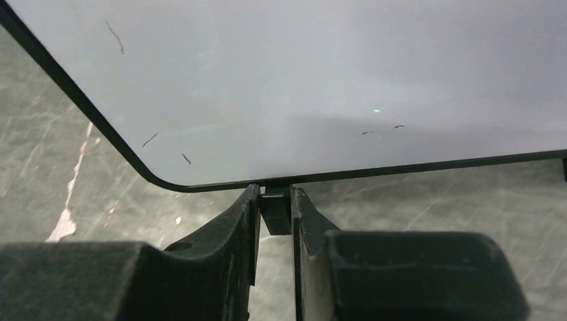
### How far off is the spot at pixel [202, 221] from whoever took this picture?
186 millimeters

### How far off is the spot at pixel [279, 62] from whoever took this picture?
91 millimeters

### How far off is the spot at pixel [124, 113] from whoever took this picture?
108 millimeters

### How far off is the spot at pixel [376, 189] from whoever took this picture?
171 millimeters

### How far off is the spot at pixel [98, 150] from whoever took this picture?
200 millimeters

